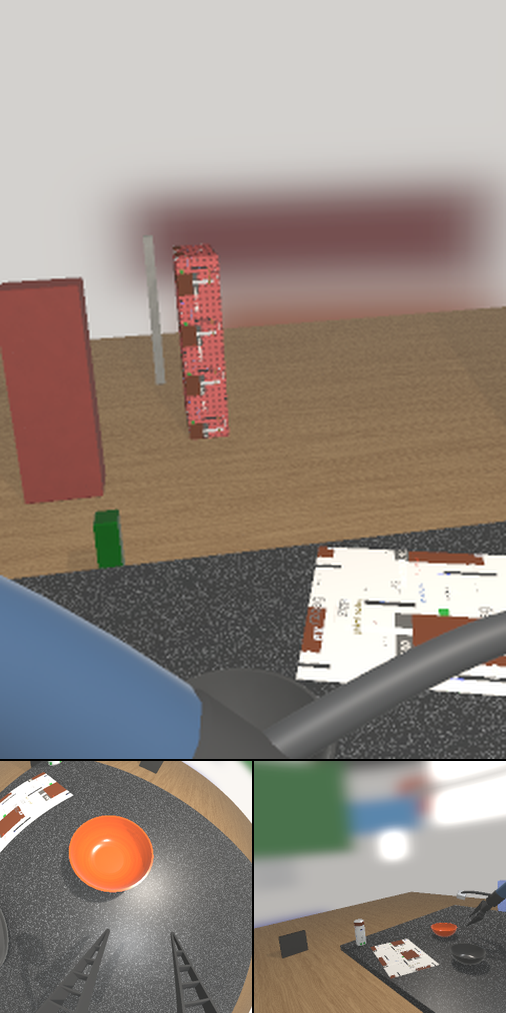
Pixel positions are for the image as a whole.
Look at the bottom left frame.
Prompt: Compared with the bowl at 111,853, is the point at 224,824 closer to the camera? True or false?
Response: false

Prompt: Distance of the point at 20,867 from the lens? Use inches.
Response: 7 in or so.

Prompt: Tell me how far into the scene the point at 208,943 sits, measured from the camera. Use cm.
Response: It's roughly 24 cm from the lens.

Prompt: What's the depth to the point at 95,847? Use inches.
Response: Estimated at 9 in.

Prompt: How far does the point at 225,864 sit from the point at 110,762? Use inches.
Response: 93 in or so.

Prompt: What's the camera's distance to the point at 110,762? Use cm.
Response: It's roughly 142 cm from the lens.

